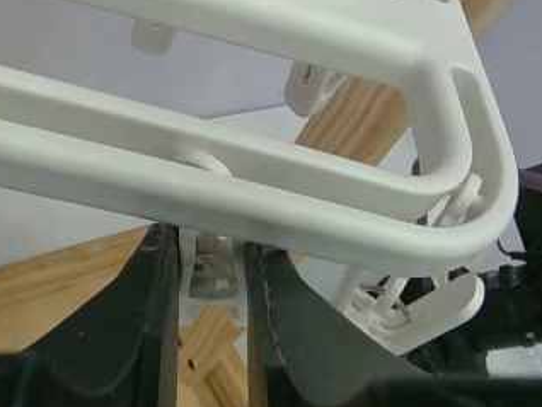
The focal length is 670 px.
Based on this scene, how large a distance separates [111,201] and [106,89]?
61.4 cm

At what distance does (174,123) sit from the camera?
0.114 meters

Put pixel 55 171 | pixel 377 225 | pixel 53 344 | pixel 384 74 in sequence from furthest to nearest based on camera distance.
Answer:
pixel 384 74
pixel 377 225
pixel 55 171
pixel 53 344

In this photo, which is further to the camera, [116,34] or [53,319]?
[116,34]

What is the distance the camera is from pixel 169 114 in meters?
0.116

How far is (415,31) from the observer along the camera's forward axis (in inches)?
6.36

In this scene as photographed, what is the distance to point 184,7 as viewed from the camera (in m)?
0.141

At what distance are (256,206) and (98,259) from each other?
49.6 cm

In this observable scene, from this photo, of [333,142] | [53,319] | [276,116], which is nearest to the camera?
[333,142]

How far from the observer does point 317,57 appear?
0.156 metres

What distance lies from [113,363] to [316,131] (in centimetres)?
32.5

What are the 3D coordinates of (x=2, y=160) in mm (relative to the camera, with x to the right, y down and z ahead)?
(-41, -6, 98)

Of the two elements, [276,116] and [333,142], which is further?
[276,116]

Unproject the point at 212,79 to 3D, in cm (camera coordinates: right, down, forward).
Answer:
(-6.9, -14.6, 77.0)

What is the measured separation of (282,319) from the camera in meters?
0.093

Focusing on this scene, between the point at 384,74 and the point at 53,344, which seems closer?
the point at 53,344

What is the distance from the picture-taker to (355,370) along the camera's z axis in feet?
0.248

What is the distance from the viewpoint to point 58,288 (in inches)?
22.96

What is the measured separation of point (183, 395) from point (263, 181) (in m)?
0.492

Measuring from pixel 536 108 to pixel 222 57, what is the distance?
0.430 meters

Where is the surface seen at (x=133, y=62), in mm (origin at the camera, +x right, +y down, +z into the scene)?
(-144, -149, 683)

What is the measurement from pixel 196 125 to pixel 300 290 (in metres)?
0.034

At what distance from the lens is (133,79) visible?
70.1 cm
